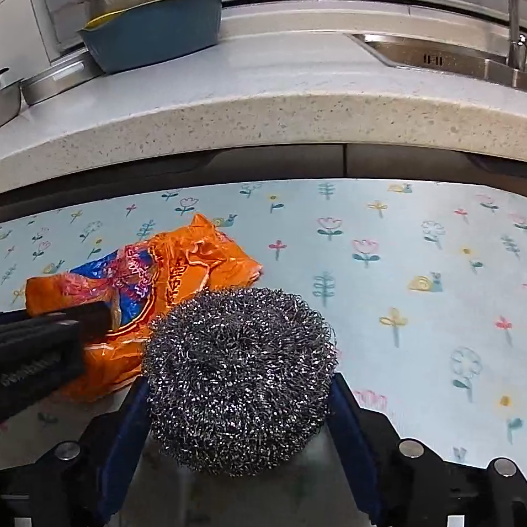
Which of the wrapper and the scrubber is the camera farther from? Between the wrapper and the scrubber, the greater distance from the camera belongs to the wrapper.
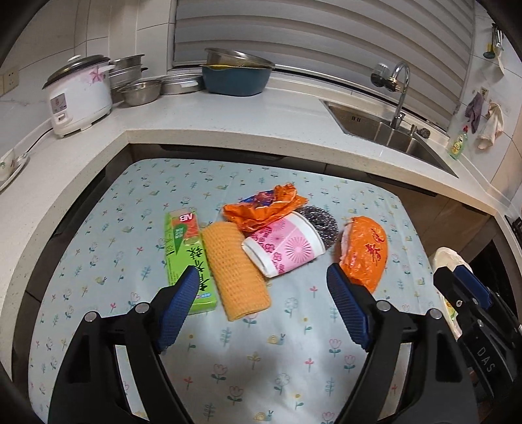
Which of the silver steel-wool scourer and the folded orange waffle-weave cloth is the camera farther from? Between the silver steel-wool scourer and the folded orange waffle-weave cloth, the greater distance from the camera belongs to the silver steel-wool scourer.
